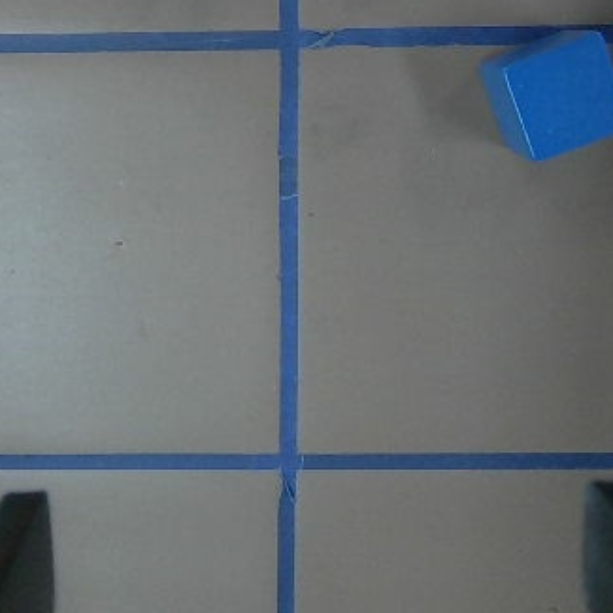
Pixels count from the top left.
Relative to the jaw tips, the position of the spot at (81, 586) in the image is lower.
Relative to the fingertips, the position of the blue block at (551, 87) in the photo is higher.
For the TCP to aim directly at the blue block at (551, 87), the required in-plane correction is 5.0 inches to the right and 3.2 inches up.
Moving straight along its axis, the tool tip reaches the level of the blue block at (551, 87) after 10.1 inches.
